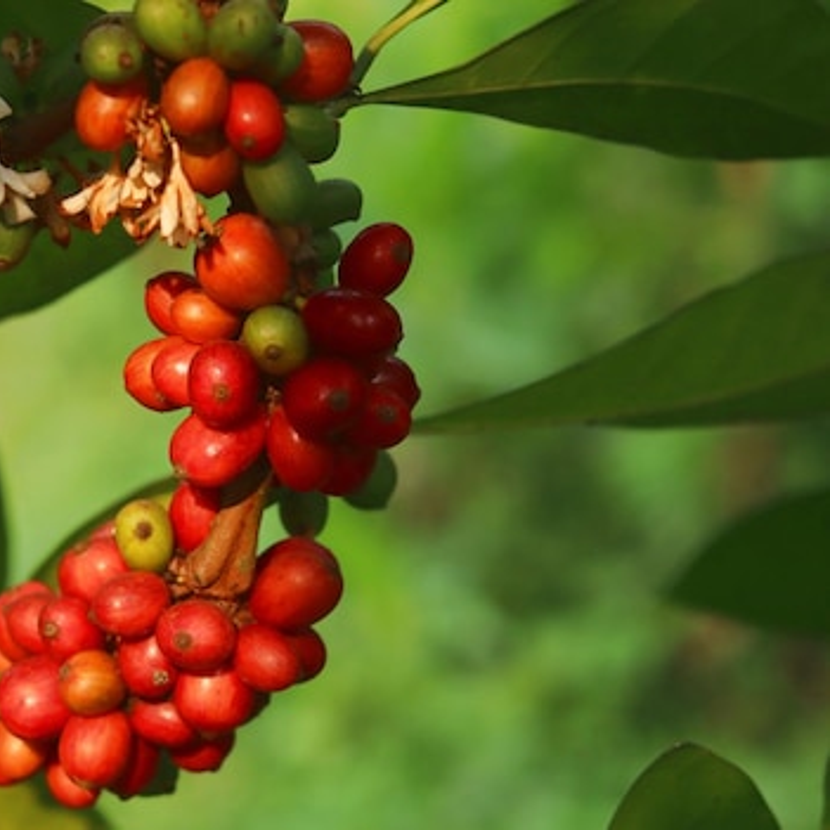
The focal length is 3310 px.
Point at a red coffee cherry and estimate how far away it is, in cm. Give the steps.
Position in the image: (351, 325)
Edge pixels: (301, 313), (403, 334)
Size in the image = √((403 - 301)² + (334 - 313)²) = 104 px
Physical size ≈ 1.3 cm
Depth = focal length · physical size / size in the image = 3310 · 1.3 / 104 = 41.4 cm
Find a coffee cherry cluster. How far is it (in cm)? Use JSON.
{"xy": [135, 660], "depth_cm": 44.3}
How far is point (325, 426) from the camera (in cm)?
42.0
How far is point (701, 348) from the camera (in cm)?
51.9
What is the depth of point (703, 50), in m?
0.47
